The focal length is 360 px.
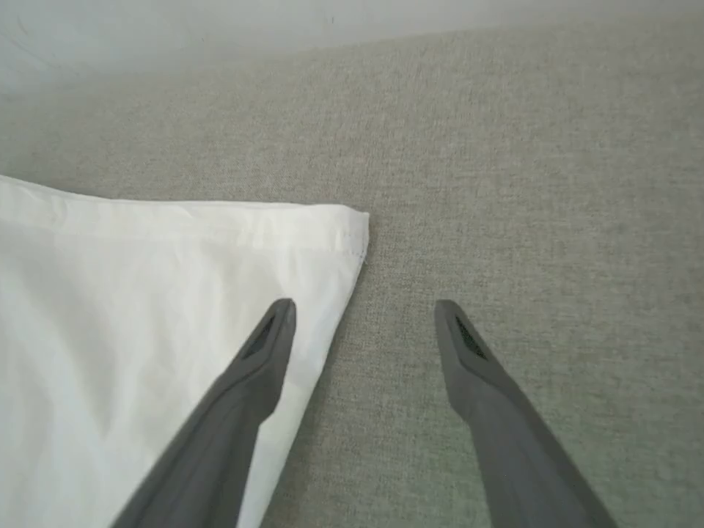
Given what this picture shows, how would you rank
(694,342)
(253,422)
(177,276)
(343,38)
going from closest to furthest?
1. (253,422)
2. (694,342)
3. (177,276)
4. (343,38)

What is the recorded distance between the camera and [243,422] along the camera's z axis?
0.248ft

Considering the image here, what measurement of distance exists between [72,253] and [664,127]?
0.306m

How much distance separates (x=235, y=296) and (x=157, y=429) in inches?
2.51

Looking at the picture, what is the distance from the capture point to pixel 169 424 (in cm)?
15.4

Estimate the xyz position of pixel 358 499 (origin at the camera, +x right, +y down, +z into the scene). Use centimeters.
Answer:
(0.2, 8.4, 12.8)

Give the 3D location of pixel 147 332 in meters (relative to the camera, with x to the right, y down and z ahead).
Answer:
(-0.096, 0.032, 0.173)

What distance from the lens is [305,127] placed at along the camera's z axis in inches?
7.92

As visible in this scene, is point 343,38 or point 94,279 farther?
point 343,38

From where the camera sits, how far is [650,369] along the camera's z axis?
0.117m

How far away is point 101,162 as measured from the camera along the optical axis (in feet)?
0.780

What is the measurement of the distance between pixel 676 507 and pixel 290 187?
0.636 ft

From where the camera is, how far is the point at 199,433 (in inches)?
2.65

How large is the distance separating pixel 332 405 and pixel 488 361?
0.077 metres

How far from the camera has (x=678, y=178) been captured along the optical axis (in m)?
0.138

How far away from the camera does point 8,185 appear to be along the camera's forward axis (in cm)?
25.0

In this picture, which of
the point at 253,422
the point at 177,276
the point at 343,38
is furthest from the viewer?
the point at 343,38

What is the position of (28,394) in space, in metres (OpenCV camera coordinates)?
(-0.163, 0.066, 0.182)

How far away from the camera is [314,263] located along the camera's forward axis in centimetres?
16.1

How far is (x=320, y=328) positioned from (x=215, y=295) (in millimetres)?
55

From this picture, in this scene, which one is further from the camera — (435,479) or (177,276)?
(177,276)

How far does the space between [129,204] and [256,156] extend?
7.8cm
